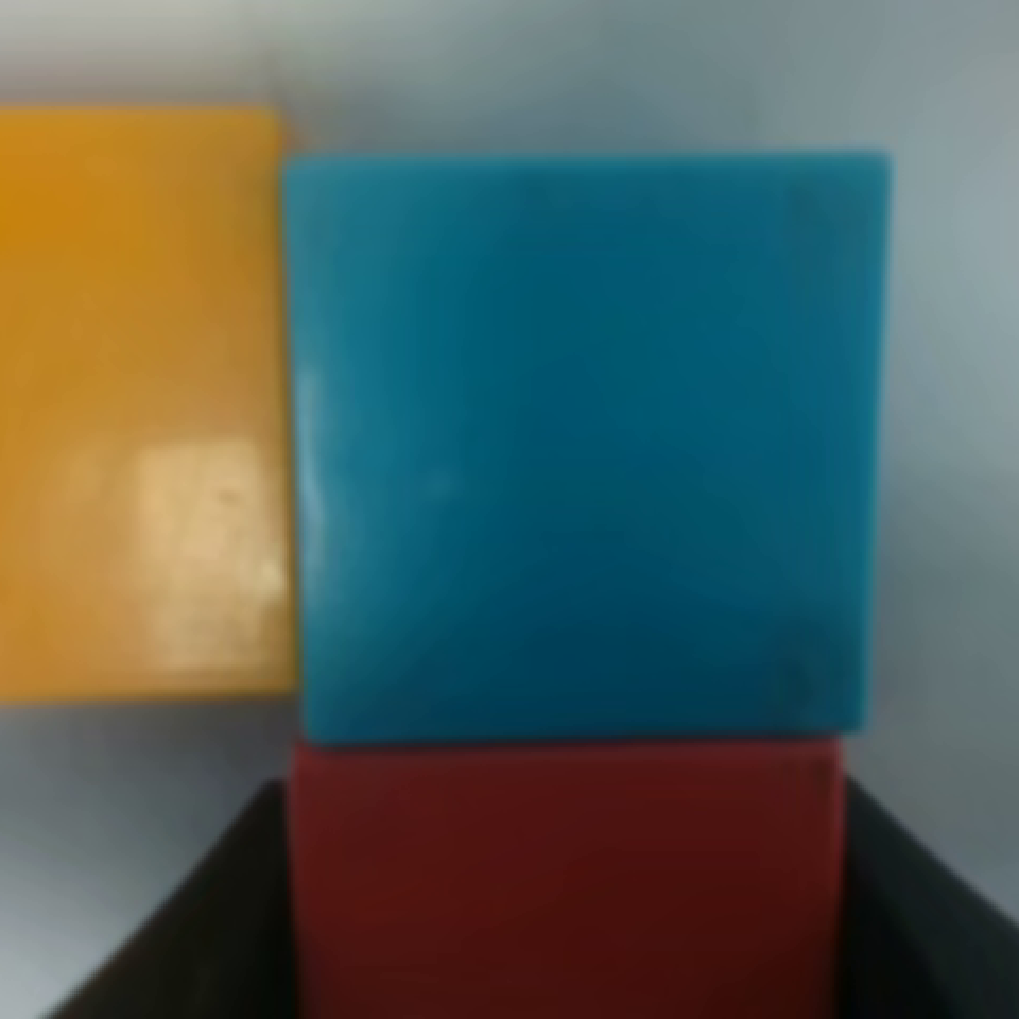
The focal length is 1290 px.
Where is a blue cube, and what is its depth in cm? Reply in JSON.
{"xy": [586, 425], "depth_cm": 9.7}
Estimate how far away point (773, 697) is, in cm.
10.1
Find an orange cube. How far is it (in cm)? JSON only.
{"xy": [47, 406], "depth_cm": 10.1}
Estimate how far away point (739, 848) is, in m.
0.103
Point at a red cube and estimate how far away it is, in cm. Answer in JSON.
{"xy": [565, 871], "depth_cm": 10.3}
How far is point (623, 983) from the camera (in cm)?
10.4
